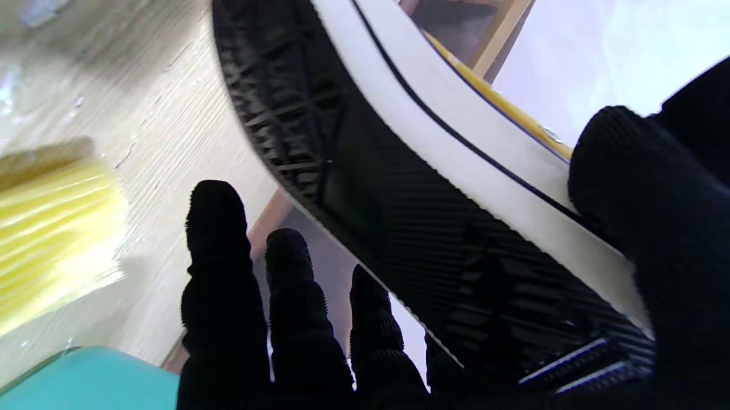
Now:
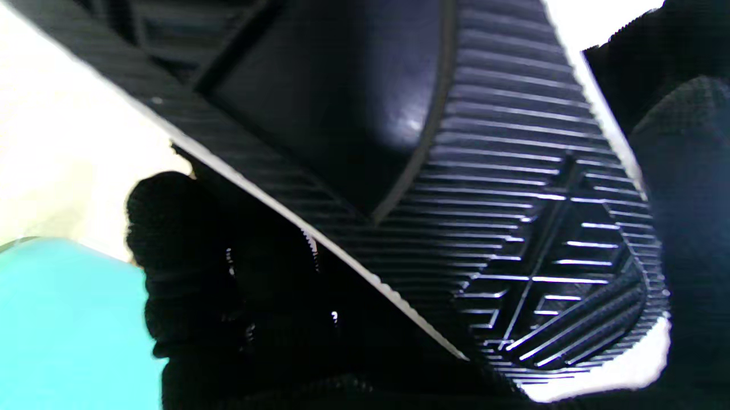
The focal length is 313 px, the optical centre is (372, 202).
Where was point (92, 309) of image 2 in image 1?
out of view
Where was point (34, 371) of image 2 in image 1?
out of view
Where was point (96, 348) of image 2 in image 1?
out of view
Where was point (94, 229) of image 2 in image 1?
[131, 336]
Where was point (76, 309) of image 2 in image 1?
out of view
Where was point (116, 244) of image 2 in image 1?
[146, 353]
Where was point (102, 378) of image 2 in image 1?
out of view
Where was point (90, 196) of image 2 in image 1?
[135, 301]
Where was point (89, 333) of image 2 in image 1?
out of view
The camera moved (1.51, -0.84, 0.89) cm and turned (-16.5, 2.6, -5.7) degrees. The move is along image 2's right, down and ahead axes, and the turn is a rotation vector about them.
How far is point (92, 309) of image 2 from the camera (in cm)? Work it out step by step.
Same point in image 1: out of view, so can't triangulate
Depth ≈ 20.2 cm
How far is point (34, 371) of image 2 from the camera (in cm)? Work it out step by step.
Same point in image 1: out of view, so can't triangulate
Depth ≈ 16.6 cm
